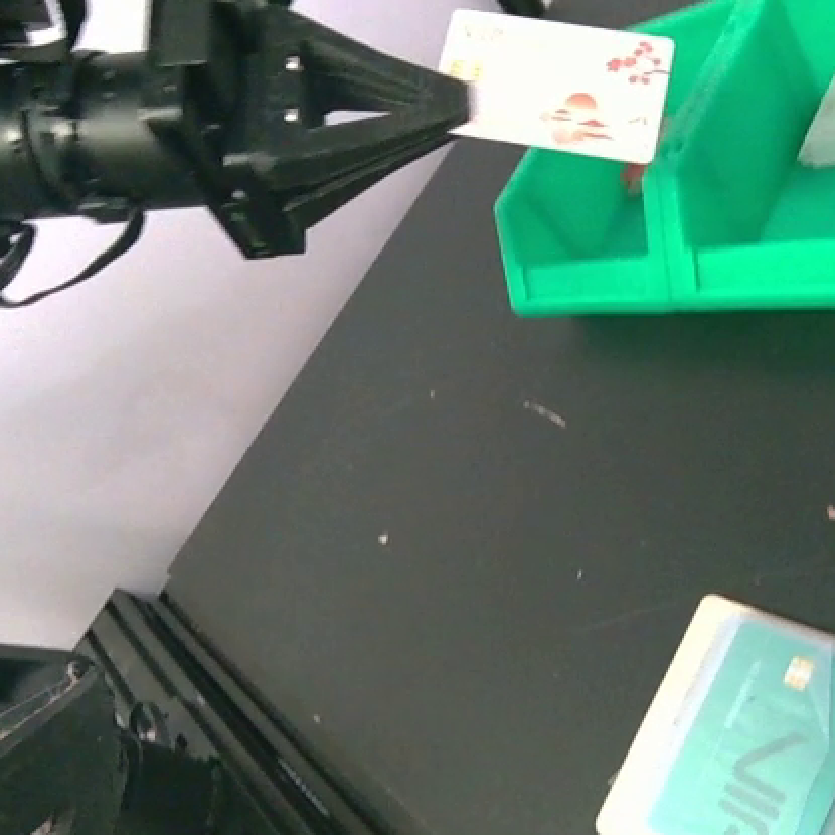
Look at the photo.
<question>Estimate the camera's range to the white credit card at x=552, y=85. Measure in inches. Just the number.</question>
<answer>11.4</answer>
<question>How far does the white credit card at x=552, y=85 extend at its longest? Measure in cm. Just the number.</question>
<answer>8.5</answer>
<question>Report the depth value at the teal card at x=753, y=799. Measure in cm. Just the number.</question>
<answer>26.9</answer>
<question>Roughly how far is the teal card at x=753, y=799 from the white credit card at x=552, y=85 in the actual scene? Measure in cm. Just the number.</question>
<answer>26.5</answer>
